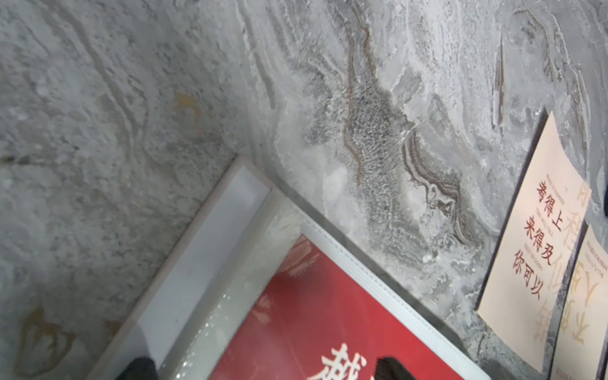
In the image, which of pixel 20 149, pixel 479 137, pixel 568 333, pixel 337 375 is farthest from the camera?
pixel 568 333

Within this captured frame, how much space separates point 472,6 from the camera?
0.19m

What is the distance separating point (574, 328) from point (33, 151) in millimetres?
377

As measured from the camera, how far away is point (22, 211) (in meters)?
0.07

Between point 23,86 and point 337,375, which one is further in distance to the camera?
point 337,375

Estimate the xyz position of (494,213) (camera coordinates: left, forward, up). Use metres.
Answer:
(-0.114, 0.212, -0.014)

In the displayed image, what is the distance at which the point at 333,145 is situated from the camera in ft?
0.45

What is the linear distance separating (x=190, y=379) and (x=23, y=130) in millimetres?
79

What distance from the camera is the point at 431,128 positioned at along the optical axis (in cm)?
17.3

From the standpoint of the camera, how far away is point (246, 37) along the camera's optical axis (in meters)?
0.11

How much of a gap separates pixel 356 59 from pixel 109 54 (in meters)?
0.10

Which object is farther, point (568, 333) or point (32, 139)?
point (568, 333)

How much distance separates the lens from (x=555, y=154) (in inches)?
10.11

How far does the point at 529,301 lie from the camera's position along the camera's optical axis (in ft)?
0.79

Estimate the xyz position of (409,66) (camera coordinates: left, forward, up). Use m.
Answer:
(-0.049, 0.162, 0.055)

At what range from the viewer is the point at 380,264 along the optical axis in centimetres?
15.3

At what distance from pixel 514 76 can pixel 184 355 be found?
0.787 feet

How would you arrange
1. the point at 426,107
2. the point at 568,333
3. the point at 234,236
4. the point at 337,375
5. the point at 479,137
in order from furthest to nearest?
the point at 568,333 → the point at 479,137 → the point at 426,107 → the point at 337,375 → the point at 234,236

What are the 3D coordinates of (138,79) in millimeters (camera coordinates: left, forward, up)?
(49, 91, 30)

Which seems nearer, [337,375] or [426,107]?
[337,375]

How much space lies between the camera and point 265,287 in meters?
0.11

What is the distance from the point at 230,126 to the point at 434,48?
0.12m

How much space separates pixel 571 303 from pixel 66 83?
36.1 centimetres
